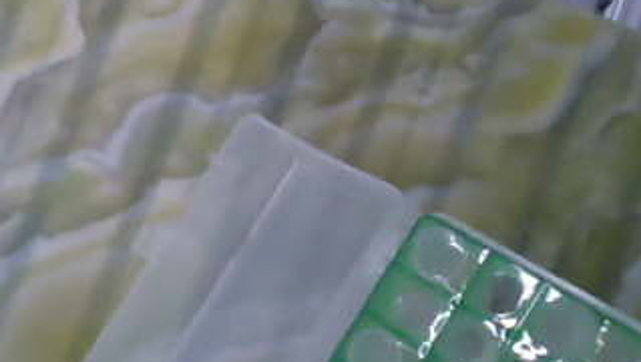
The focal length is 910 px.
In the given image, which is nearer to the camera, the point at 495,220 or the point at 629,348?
the point at 629,348

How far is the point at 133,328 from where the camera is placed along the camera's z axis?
38.3cm

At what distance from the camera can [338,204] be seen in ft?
1.28

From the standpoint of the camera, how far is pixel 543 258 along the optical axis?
1.299 ft

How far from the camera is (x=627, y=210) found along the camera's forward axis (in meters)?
0.40

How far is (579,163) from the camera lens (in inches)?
15.64

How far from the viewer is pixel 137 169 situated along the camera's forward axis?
385 mm

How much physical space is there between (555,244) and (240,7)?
0.17 m

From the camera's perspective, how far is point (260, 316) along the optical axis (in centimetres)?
38.6

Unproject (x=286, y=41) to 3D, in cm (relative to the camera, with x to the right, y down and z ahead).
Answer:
(-1.5, -6.0, 39.0)

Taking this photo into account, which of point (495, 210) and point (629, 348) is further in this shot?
point (495, 210)

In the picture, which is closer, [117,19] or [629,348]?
[629,348]

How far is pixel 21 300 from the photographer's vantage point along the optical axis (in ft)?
1.25

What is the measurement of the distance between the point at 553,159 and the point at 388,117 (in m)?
0.07

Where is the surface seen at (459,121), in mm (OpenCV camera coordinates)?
(59, -25, 394)

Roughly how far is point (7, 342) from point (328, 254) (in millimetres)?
142

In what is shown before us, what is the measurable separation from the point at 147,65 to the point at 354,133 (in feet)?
0.31

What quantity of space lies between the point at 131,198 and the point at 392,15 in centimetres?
13.7

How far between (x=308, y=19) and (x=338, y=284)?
11.5cm

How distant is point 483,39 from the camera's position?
39.5cm

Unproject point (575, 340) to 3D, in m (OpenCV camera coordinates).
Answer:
(0.069, 0.043, 0.252)
